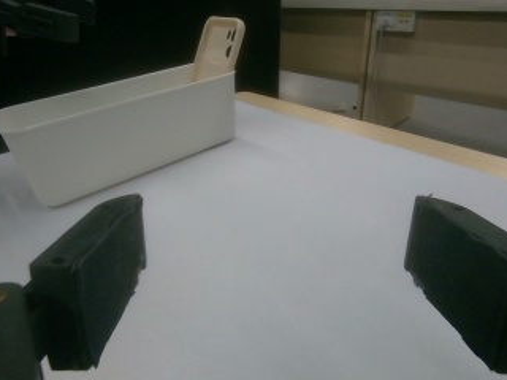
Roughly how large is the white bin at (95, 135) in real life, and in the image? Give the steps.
Physical size ~ 25.7 cm
Edge pixels: (16, 159), (234, 108)
Size in the image = sqrt((234 - 16)**2 + (159 - 108)**2) = 224 px
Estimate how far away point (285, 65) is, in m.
2.011
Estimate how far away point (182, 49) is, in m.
1.123
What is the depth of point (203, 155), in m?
0.458
